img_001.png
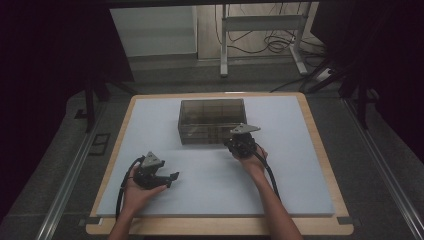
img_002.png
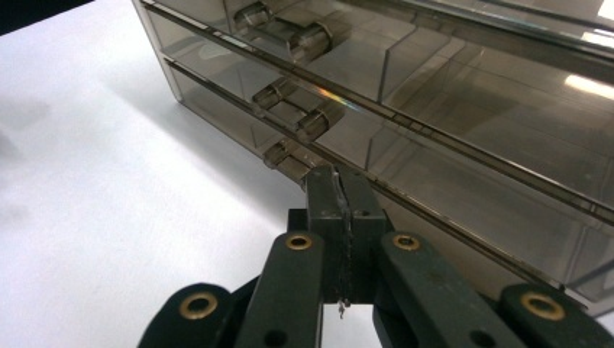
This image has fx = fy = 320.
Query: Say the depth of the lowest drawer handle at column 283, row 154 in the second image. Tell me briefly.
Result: About 156mm from the camera.
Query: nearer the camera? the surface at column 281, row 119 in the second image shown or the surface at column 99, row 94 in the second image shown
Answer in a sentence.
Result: The surface at column 281, row 119 in the second image shown is closer.
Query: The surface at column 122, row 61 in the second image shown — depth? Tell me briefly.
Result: Roughly 256mm from the viewpoint.
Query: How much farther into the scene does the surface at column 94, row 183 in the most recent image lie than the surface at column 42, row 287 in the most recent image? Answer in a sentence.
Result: The surface at column 94, row 183 in the most recent image is 36mm farther back.
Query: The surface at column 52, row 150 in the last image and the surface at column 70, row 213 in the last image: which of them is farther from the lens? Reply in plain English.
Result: Looks like the surface at column 52, row 150 in the last image.
